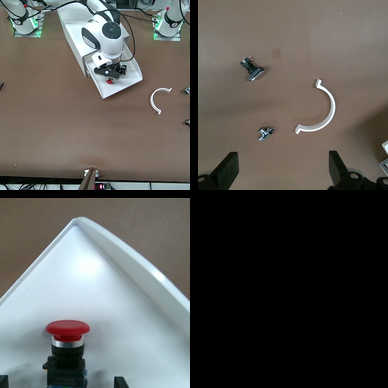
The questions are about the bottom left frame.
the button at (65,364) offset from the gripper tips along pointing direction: 0.013 m
